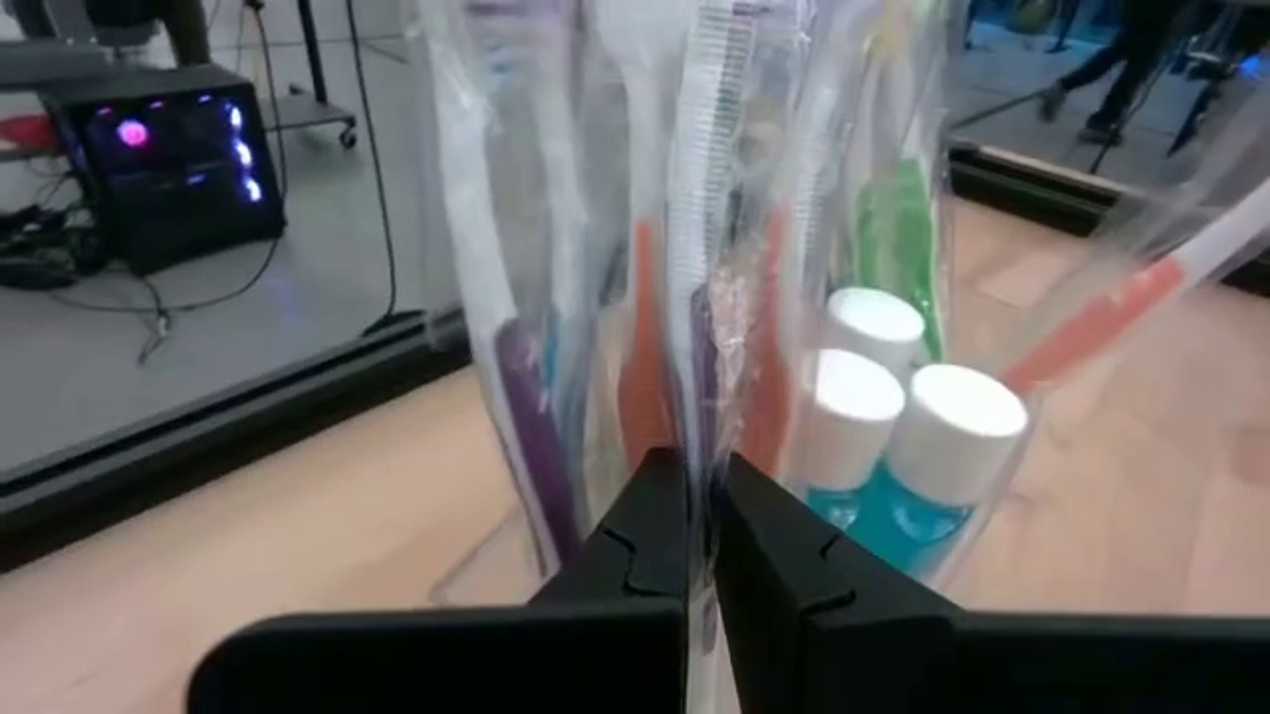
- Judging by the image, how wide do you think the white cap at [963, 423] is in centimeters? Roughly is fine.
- It's about 2 cm across.
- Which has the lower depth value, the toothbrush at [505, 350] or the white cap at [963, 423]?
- It's the toothbrush.
